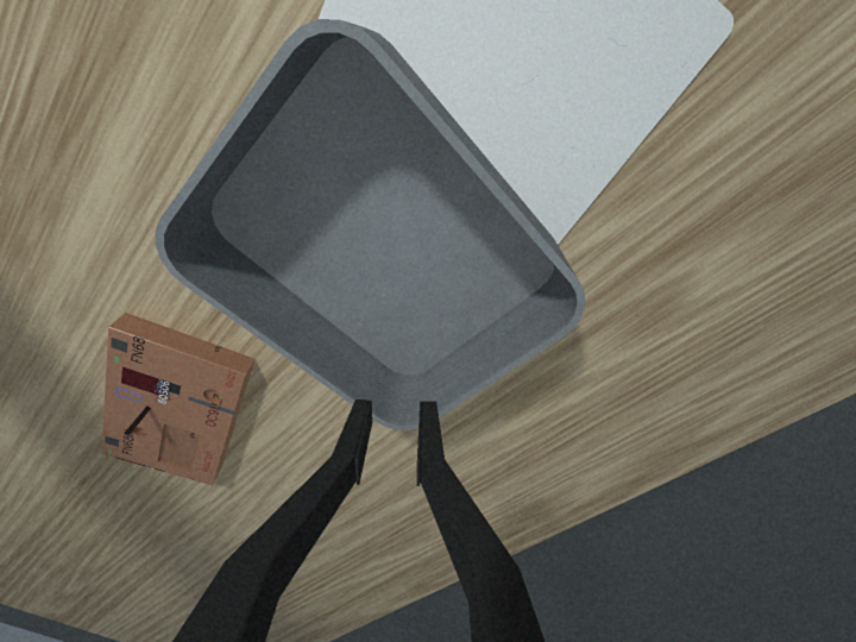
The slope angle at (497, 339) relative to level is 90 deg.
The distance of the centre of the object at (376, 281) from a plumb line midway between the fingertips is 38 mm.
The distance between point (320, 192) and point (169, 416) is 288 mm.
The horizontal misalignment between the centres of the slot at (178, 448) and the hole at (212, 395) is 99 mm.
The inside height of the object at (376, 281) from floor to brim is 66 mm.
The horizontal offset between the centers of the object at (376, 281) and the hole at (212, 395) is 234 mm.
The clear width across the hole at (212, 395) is 18 mm.
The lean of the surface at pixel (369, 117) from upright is 90 deg.
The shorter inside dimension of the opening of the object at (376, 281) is 185 mm.
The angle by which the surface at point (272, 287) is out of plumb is 0 deg.
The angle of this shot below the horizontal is 57 deg.
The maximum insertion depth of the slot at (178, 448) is 4 mm.
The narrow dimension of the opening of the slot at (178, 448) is 36 mm.
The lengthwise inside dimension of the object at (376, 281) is 230 mm.
